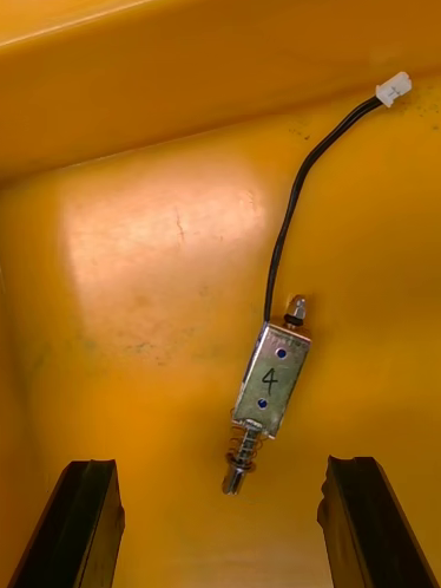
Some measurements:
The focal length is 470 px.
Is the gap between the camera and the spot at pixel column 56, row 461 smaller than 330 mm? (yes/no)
Yes.
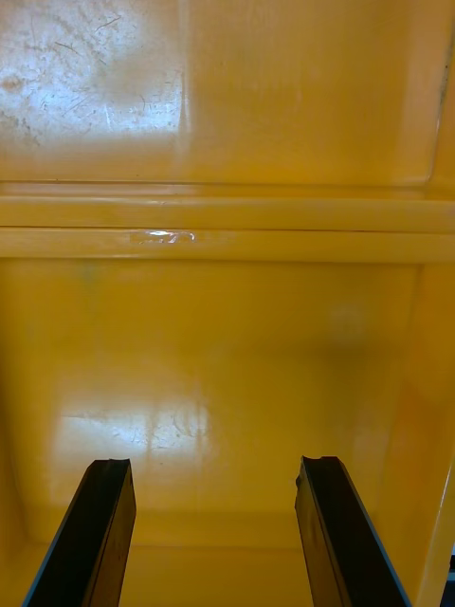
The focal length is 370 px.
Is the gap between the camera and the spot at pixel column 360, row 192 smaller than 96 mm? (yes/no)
No.
